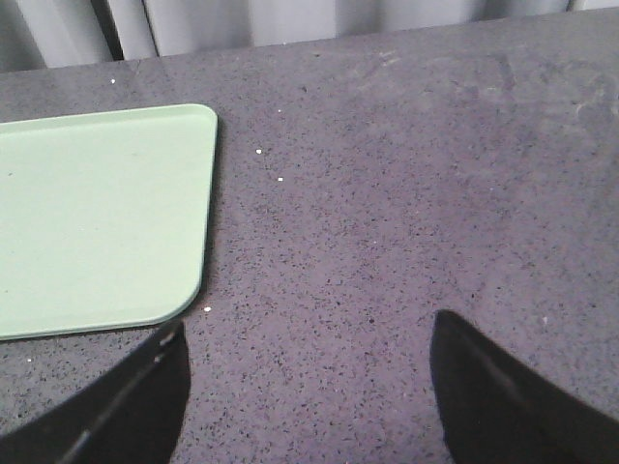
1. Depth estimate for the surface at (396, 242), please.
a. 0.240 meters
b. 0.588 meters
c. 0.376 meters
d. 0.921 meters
c
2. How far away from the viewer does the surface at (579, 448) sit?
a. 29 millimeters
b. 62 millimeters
b
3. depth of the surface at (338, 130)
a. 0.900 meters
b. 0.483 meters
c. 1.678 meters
b
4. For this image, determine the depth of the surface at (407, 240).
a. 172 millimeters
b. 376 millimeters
b
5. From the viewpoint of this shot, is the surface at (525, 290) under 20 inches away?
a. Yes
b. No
a
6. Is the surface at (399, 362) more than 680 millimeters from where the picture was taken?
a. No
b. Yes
a
